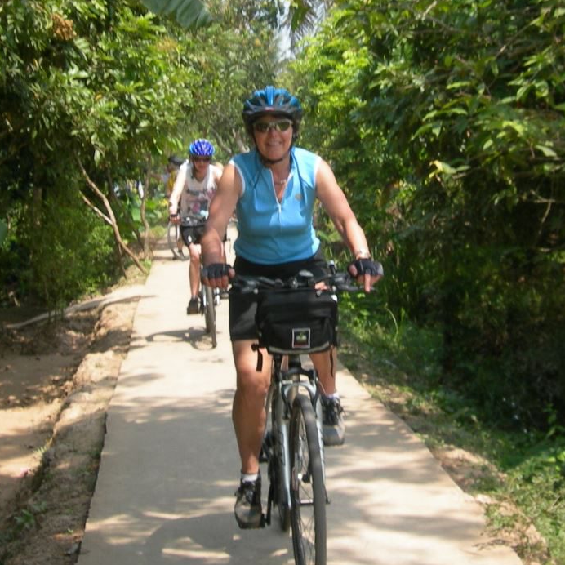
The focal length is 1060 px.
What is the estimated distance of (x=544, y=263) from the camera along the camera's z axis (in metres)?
10.6

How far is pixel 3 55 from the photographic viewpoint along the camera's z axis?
9.01 meters

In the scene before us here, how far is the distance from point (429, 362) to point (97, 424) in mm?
4331

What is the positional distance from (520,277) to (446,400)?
8.66 feet

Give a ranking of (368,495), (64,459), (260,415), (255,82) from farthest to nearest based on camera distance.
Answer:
1. (255,82)
2. (64,459)
3. (368,495)
4. (260,415)

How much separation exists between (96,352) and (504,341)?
447 cm

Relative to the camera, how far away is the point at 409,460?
21.3 ft

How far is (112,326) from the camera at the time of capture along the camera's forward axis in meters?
13.2

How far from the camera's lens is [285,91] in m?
4.79

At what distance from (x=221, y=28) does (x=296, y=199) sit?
2060cm

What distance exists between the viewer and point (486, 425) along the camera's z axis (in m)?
8.90

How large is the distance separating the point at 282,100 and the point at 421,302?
30.0 ft

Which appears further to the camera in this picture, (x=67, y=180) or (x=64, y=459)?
(x=67, y=180)

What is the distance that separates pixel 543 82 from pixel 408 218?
5.21 meters

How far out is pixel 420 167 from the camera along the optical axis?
973 centimetres

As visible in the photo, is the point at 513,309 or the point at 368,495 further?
the point at 513,309

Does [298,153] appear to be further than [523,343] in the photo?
No

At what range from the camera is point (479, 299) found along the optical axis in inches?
439

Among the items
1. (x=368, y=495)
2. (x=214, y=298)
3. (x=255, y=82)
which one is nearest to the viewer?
(x=368, y=495)

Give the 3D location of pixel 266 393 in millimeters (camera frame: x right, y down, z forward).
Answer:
(-73, 509, 4833)

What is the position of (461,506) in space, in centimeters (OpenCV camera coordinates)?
(96, 119, 564)

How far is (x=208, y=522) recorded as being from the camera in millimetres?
5525

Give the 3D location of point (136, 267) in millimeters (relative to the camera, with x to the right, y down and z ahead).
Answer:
(-2713, -281, 19689)
